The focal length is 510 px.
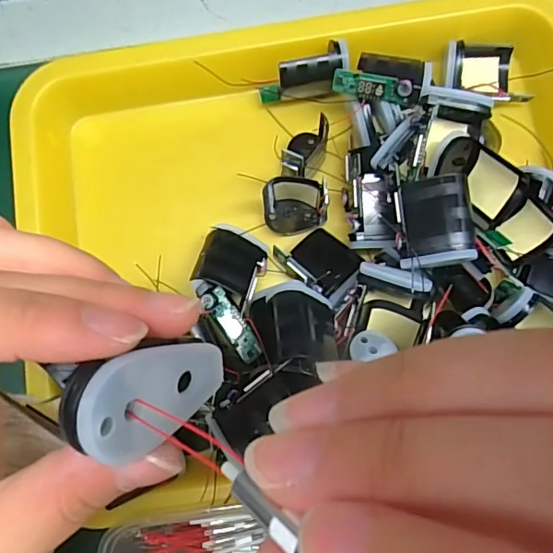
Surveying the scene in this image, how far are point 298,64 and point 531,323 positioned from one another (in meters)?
0.188

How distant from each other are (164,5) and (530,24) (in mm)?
228

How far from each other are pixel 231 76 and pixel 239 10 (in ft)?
0.204

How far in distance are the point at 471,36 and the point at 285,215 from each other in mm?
159

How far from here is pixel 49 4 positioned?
341mm

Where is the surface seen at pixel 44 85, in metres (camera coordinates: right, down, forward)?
(-0.134, -0.111, 0.297)

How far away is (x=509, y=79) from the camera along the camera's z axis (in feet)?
1.049

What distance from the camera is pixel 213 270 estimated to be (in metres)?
0.278

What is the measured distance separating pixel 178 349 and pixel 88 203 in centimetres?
23.3

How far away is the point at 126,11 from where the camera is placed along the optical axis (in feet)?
1.115

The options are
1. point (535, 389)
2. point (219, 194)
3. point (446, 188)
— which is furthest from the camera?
point (219, 194)

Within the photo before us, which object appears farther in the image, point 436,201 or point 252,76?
point 252,76

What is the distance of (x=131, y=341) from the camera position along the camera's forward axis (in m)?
0.101

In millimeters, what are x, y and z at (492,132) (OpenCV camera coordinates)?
(128, -85, 304)

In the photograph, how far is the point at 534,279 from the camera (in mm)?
268

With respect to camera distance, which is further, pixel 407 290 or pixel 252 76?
pixel 252 76

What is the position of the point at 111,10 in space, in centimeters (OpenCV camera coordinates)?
(-10.9, -17.6, 34.0)

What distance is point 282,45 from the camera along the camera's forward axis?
0.301 meters

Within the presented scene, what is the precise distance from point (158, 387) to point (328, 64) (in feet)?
0.781

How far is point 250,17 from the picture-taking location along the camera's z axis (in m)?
0.336

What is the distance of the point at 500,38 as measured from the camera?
0.312 meters

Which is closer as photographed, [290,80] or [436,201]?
[436,201]

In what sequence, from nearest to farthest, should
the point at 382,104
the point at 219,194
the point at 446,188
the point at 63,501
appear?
the point at 63,501
the point at 446,188
the point at 382,104
the point at 219,194
